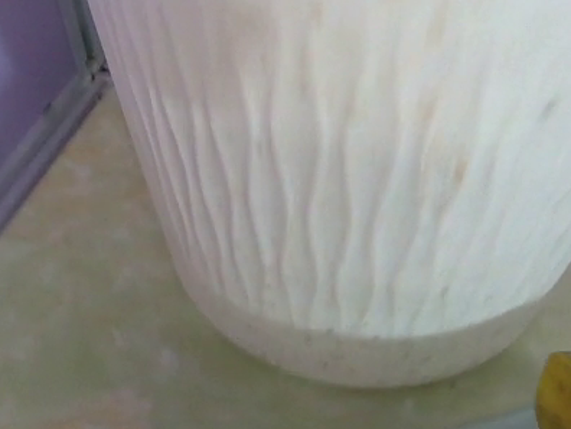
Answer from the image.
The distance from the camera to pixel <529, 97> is 14.4 cm.
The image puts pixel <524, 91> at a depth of 14.3 cm.
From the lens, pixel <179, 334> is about 29.4 cm away.
